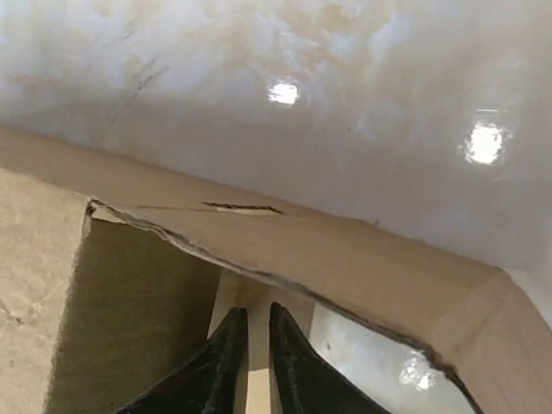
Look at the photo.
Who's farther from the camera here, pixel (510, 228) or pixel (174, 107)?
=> Pixel (174, 107)
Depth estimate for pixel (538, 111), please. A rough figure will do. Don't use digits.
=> One hundred twenty-nine millimetres
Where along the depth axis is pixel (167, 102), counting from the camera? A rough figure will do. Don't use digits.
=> One hundred eighty-six millimetres
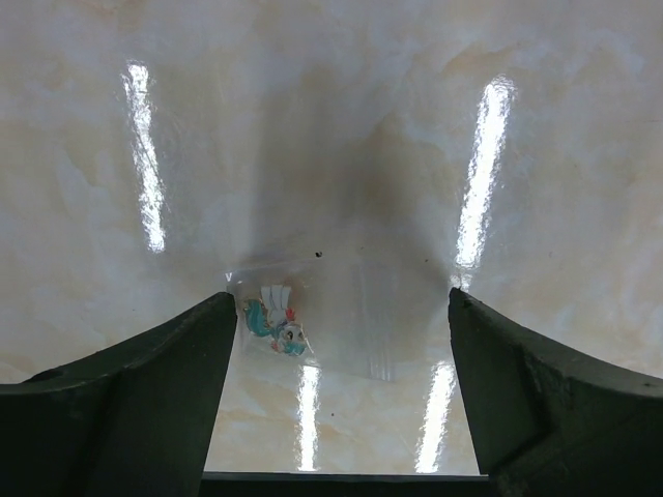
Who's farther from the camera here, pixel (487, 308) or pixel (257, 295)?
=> Pixel (257, 295)
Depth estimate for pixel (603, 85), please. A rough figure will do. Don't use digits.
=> One hundred twenty-eight millimetres
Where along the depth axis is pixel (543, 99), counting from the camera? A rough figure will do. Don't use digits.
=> One hundred thirty millimetres
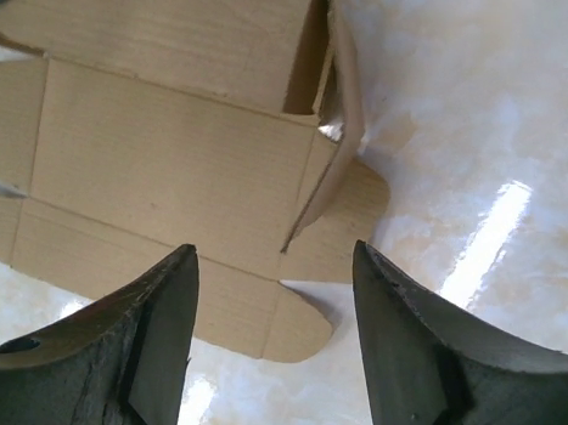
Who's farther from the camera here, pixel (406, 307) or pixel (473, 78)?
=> Pixel (473, 78)
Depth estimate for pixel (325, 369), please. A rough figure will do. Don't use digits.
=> Two hundred eighty millimetres
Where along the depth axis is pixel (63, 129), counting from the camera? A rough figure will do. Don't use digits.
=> Two hundred ninety millimetres
